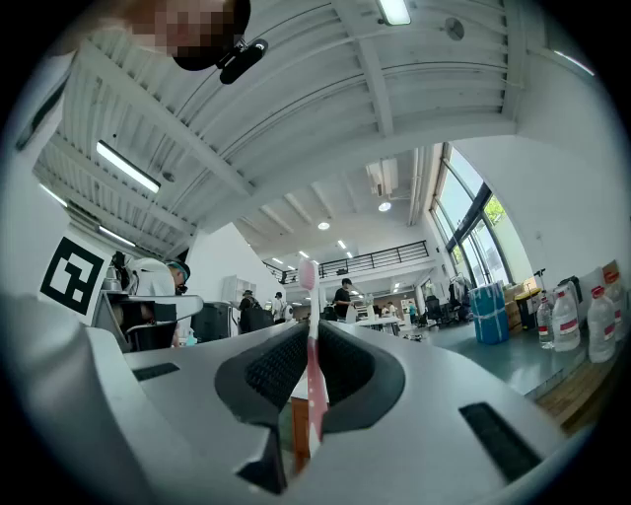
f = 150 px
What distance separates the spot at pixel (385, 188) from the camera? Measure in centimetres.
around 485.5 cm
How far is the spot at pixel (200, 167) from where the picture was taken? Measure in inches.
around 59.8 in
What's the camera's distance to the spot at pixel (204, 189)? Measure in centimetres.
around 185.7 cm
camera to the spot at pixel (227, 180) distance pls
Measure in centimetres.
around 160.1 cm
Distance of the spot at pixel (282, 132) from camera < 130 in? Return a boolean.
true
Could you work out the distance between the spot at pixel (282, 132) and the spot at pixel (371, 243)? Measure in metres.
around 5.827 m
